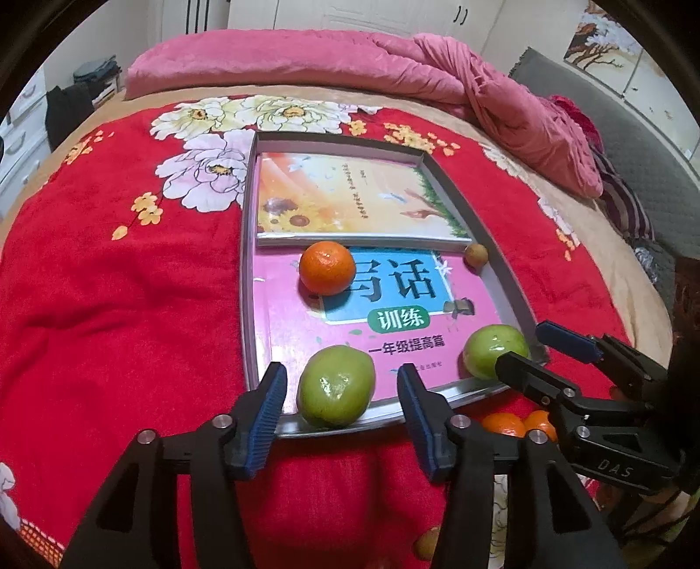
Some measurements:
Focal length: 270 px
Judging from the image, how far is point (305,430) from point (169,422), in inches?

3.3 in

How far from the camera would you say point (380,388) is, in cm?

16.8 cm

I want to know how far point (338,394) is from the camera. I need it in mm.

122 mm

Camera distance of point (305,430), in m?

0.125 m

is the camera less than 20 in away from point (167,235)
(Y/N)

Y

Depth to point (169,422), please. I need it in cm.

12.4 cm

